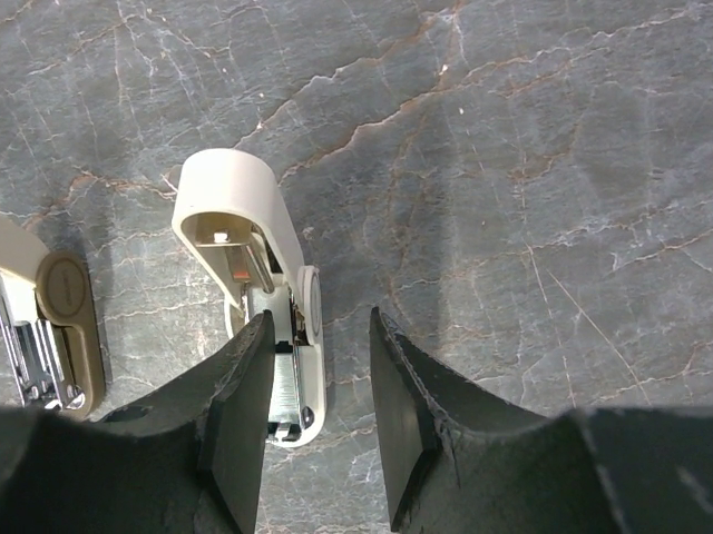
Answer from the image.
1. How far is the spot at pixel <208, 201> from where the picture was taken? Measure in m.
0.101 metres
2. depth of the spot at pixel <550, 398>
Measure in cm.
17.2 centimetres
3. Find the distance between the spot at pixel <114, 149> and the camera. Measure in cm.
16.5 centimetres
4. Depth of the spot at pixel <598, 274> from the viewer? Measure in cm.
16.5 centimetres
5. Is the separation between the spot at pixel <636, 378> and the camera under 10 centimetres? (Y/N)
N
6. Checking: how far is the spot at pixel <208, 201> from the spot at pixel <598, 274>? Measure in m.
0.130 metres
